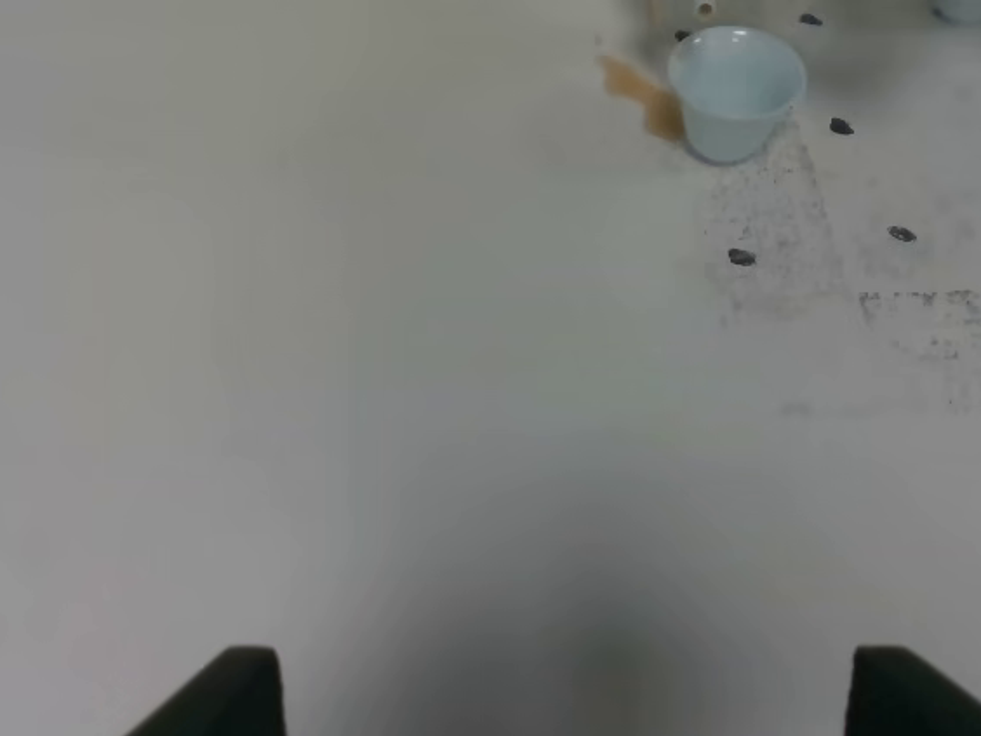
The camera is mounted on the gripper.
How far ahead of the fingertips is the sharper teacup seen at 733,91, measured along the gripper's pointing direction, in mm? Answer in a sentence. For the fingertips to be even with the sharper teacup seen at 733,91, the arm must advance 392 millimeters.
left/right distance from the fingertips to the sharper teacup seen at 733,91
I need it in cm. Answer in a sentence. With respect to the gripper tips, the lateral displacement of the sharper teacup seen at 733,91 is 8.2 centimeters right.
